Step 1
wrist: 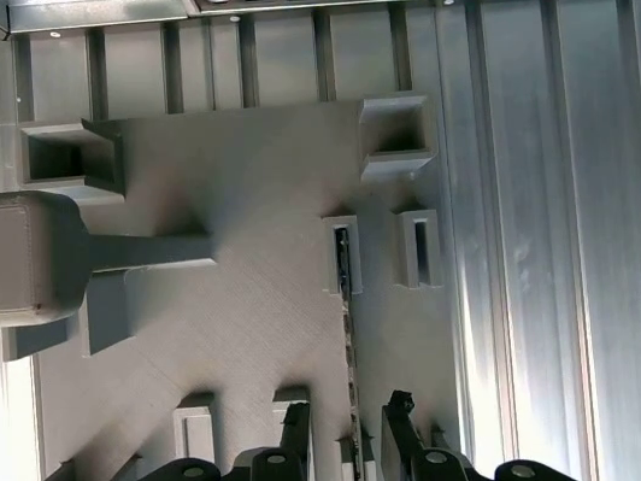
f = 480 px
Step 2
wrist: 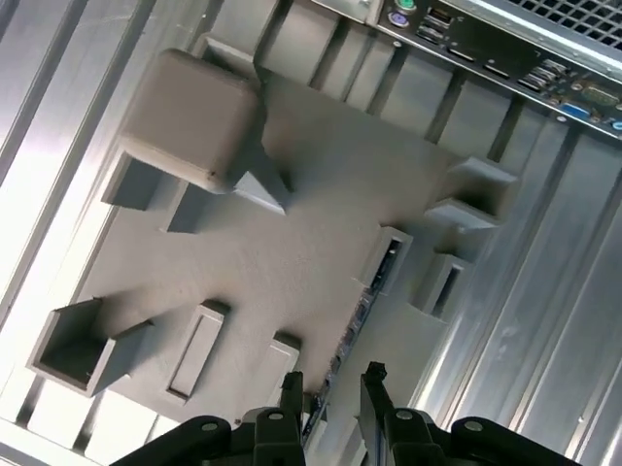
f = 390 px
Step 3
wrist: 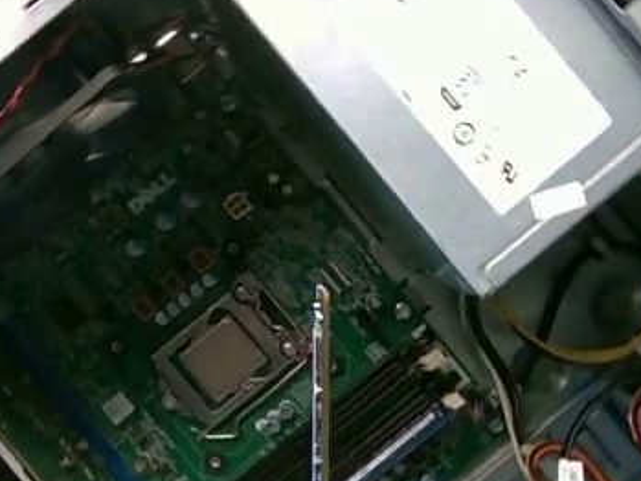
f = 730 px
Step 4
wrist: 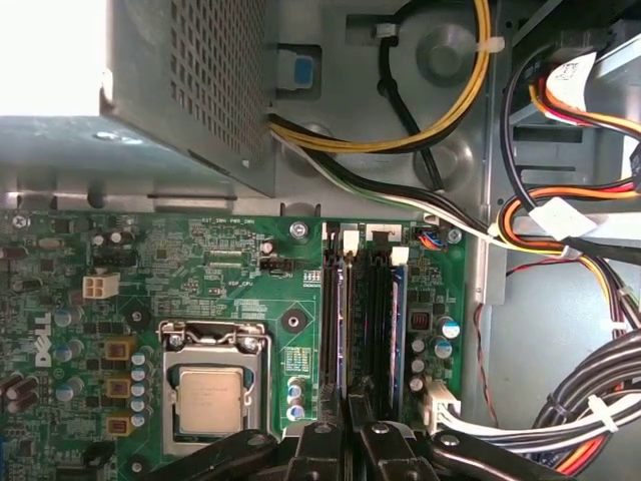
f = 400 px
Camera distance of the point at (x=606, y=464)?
21.3 centimeters
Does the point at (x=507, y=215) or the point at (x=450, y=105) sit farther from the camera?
The point at (x=450, y=105)
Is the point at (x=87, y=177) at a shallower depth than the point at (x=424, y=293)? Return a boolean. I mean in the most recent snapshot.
True
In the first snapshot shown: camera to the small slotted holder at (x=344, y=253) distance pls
21.6 centimeters
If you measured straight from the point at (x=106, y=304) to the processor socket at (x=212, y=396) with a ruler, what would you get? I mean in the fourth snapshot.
6.7 centimeters
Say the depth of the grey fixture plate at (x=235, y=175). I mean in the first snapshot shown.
23.9 centimeters
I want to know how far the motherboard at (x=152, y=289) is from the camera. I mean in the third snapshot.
35.2 centimeters
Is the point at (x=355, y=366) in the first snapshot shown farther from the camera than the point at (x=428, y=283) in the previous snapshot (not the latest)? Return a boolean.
False
